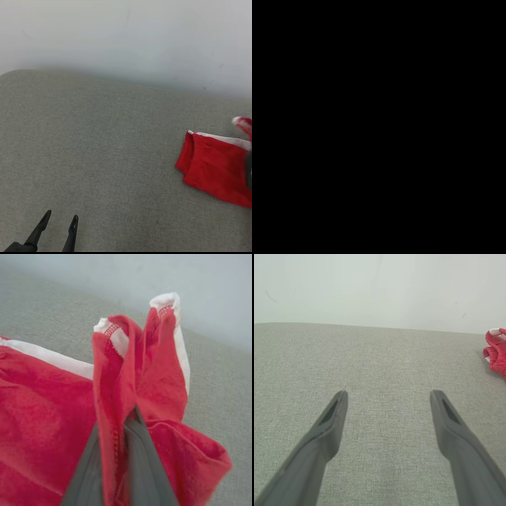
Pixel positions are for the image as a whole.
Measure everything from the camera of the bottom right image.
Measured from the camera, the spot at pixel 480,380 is 12.0 in away.
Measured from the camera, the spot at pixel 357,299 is 24.5 in away.
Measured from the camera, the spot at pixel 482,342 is 17.3 in away.
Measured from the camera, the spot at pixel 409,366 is 12.9 in away.
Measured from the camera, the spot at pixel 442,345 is 16.0 in away.
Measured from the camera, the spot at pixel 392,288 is 23.8 in away.
